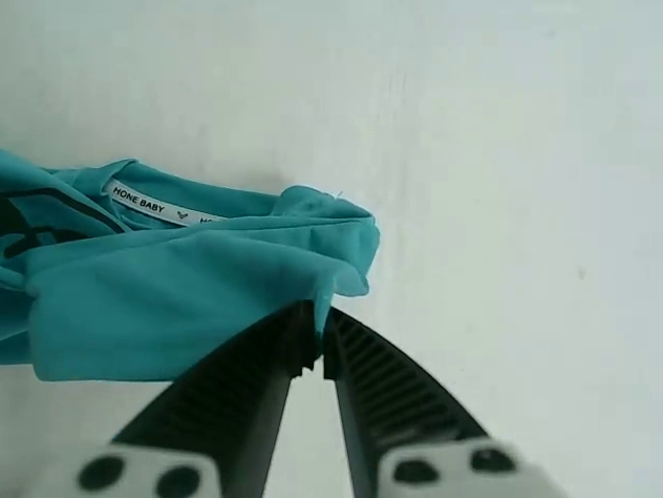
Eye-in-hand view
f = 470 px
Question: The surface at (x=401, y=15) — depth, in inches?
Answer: I'd say 11.5 inches.

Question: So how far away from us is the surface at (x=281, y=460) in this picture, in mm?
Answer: The surface at (x=281, y=460) sits about 259 millimeters away.

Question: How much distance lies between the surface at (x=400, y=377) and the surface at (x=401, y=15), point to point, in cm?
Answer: approx 26.0 centimeters

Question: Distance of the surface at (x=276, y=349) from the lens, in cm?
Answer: About 11.5 centimeters.

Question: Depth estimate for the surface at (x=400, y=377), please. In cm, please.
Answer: I'd say 10.1 centimeters.

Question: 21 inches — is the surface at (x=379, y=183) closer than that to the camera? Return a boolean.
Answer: true

